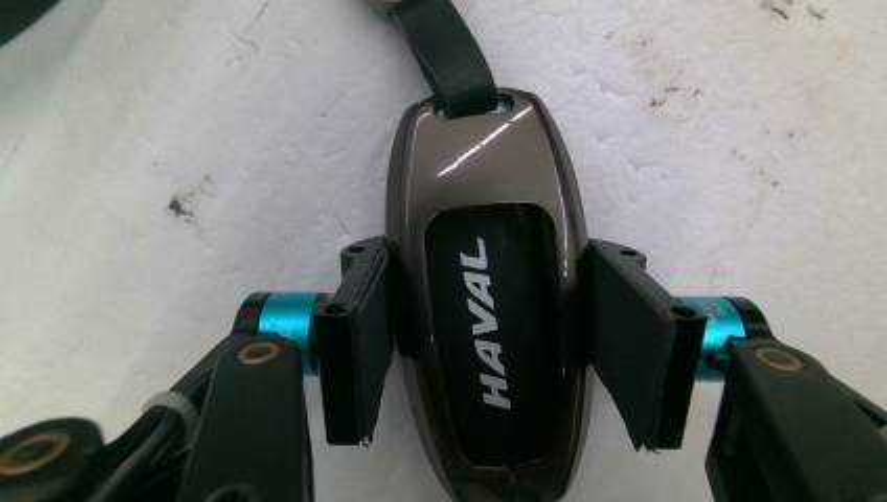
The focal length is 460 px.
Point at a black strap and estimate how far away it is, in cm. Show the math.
Pixel: (450, 51)
Endpoints: (420, 67), (474, 38)
Size in pixels = sqrt((474 - 420)^2 + (67 - 38)^2) = 61 px
Physical size: about 1.2 cm
Distance = focal length * physical size / size in pixels = 460 * 1.2 / 61 = 9.0 cm
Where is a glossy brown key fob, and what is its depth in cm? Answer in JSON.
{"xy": [486, 304], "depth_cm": 8.2}
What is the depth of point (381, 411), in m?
0.11
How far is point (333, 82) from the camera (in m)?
0.10
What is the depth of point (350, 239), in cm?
10.7
